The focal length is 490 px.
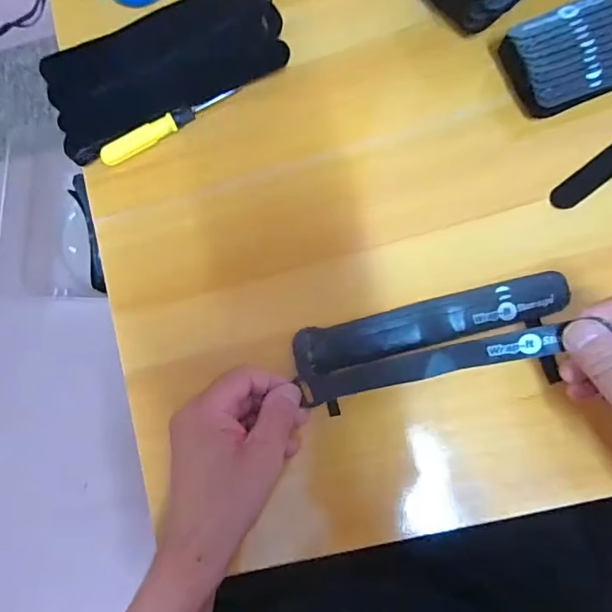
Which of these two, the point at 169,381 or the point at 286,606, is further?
the point at 286,606

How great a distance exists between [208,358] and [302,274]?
4.13 inches

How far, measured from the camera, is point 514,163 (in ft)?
1.287

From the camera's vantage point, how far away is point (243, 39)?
41.9 cm

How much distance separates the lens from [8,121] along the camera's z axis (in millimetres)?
973

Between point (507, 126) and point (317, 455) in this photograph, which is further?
point (317, 455)

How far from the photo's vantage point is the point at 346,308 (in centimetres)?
41.2

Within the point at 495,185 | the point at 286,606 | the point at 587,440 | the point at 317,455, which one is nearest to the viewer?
the point at 587,440

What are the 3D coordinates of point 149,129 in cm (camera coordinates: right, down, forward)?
(-12.9, -14.4, 40.0)

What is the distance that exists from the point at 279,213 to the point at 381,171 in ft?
0.293

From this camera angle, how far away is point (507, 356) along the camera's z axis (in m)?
0.320

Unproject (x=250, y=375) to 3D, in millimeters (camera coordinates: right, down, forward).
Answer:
(-39, 48, 334)

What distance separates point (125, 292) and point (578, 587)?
1.509ft

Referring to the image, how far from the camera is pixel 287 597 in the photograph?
0.488m

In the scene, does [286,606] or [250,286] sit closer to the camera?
[250,286]

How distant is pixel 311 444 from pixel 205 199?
0.367 meters

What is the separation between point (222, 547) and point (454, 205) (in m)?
0.302

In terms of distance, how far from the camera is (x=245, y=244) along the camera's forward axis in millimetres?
406

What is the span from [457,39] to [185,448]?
372mm

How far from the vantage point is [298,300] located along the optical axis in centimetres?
41.1

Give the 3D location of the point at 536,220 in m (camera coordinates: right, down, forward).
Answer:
(0.170, -0.063, 0.382)

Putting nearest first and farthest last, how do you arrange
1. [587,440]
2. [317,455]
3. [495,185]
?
[587,440] < [495,185] < [317,455]

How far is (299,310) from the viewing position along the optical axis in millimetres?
410
